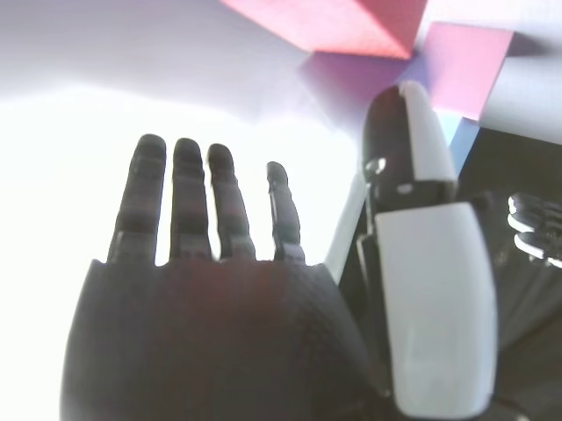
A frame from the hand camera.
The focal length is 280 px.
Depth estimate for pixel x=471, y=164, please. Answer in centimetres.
62.3
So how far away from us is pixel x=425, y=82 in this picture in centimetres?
21.1
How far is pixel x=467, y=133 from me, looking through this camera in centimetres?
23.6
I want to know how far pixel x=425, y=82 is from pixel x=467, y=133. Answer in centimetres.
6.4
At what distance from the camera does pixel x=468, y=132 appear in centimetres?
23.5
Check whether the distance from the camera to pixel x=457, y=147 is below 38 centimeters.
yes
